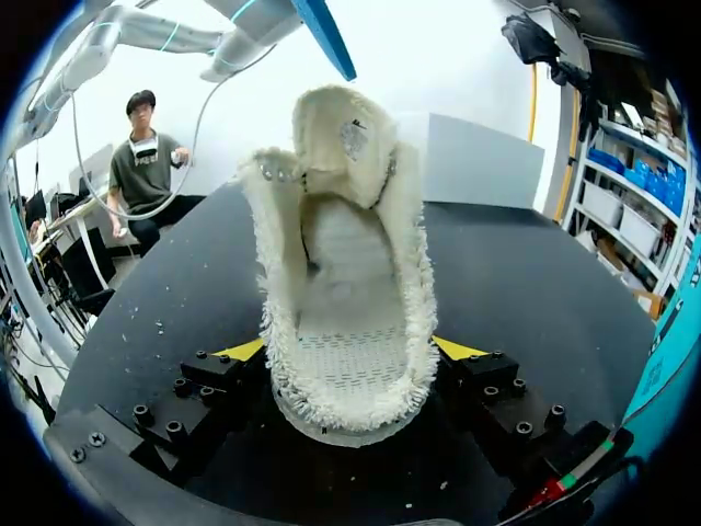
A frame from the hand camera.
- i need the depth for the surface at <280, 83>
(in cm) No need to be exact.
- 111 cm.
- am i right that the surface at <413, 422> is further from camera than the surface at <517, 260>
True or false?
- False.
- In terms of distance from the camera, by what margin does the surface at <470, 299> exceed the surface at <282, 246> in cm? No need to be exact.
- 6 cm.
